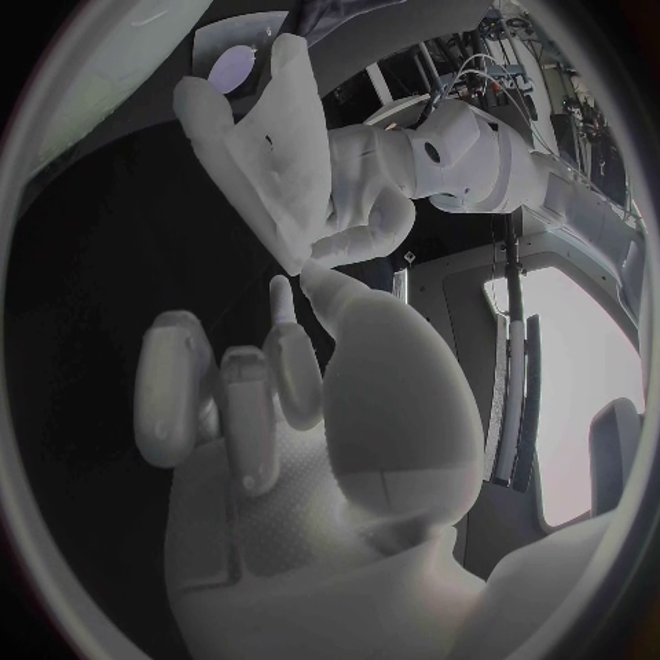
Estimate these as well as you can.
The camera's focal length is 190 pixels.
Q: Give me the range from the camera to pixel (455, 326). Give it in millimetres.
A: Approximately 1517 millimeters
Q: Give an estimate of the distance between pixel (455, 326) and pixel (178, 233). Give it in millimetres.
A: Approximately 2024 millimeters
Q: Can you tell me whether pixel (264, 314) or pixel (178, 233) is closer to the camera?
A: Pixel (178, 233)
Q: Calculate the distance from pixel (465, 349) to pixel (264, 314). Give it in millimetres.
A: Approximately 1603 millimeters
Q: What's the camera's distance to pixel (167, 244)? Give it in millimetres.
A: Approximately 375 millimeters
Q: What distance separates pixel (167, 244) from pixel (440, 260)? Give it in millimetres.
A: Approximately 2813 millimeters
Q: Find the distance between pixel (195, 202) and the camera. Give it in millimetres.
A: Approximately 443 millimeters
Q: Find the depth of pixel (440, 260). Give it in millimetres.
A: Approximately 2217 millimeters
